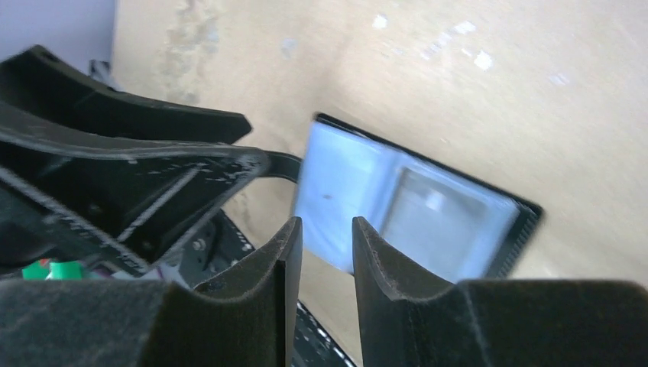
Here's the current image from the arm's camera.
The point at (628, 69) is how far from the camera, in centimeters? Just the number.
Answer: 13.9
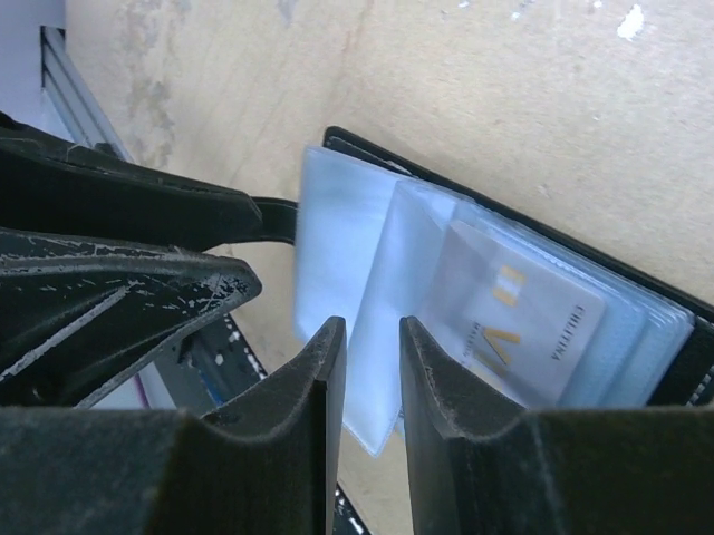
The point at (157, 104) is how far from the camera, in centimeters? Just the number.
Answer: 33.8
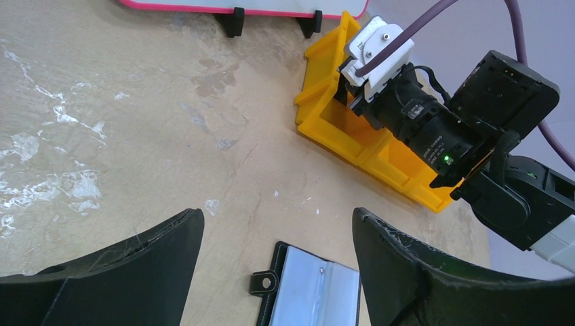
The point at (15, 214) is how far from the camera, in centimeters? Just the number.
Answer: 20.4
